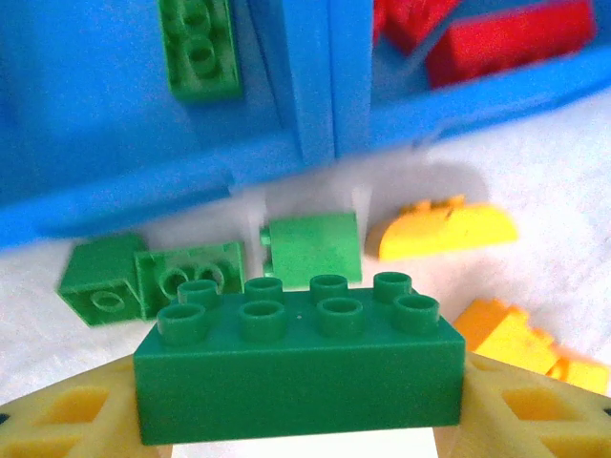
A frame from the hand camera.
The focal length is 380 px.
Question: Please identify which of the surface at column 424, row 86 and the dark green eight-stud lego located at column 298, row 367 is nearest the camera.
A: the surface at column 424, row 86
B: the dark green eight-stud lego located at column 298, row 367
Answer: B

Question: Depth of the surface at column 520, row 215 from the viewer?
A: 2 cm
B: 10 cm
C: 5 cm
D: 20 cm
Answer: D

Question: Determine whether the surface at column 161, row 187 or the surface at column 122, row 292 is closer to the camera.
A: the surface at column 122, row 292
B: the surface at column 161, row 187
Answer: B

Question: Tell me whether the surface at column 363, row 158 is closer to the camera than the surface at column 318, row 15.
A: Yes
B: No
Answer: B

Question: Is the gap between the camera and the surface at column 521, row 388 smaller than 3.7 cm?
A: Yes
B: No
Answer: B

